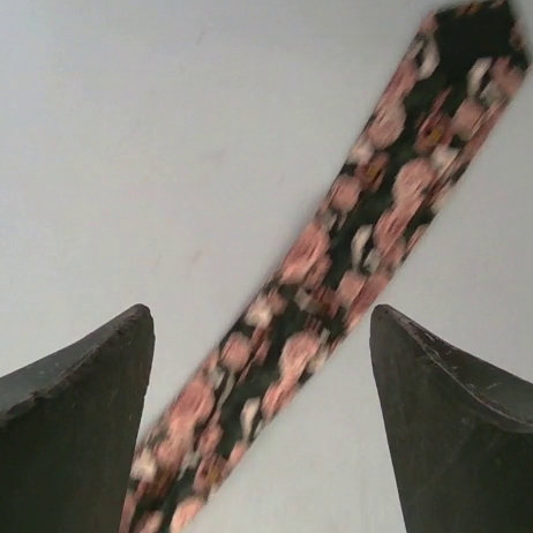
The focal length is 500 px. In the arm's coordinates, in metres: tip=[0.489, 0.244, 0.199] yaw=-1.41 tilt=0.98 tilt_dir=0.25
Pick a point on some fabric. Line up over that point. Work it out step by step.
Fabric: at (457, 80)
Going straight down, the gripper lands at: (304, 306)
Error right in the picture: about 0.107 m
Error up in the picture: about 0.153 m
Picture right, in the arm's axes = (cos(yaw), sin(yaw)) = (cos(-1.41), sin(-1.41)) = (0.160, -0.987)
Picture up, in the arm's axes = (-sin(yaw), cos(yaw)) = (0.987, 0.160)
Move = error right * picture right + error up * picture up = 0.107 * (0.160, -0.987) + 0.153 * (0.987, 0.160) = (0.168, -0.081) m
New position = tip + move = (0.489, 0.244) + (0.168, -0.081) = (0.657, 0.163) m
Length of the move = sqrt(0.168^2 + (-0.081)^2) = 0.187 m
Lined up to begin with (within 0.02 m)? 0.187 >= 0.02, so no
